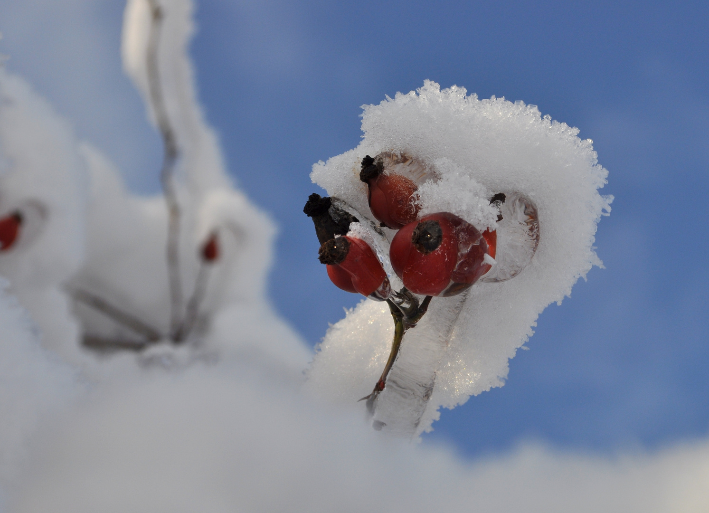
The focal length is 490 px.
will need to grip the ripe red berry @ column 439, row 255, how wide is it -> approx. 0.013 m
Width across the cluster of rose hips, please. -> approx. 0.023 m
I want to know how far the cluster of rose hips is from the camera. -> approx. 0.062 m
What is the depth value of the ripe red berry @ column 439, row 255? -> approx. 0.061 m
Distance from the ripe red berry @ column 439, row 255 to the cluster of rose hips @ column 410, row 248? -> approx. 0.004 m
